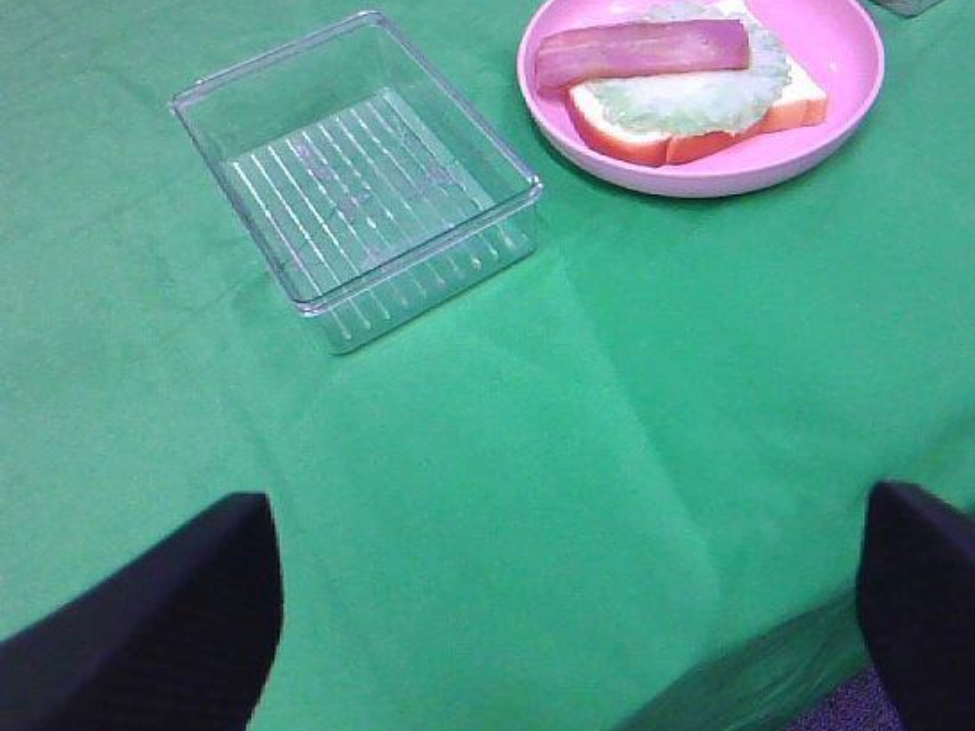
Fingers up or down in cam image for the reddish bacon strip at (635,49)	Up.
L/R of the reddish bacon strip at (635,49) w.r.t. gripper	Right.
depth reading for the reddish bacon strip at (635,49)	51.8 cm.
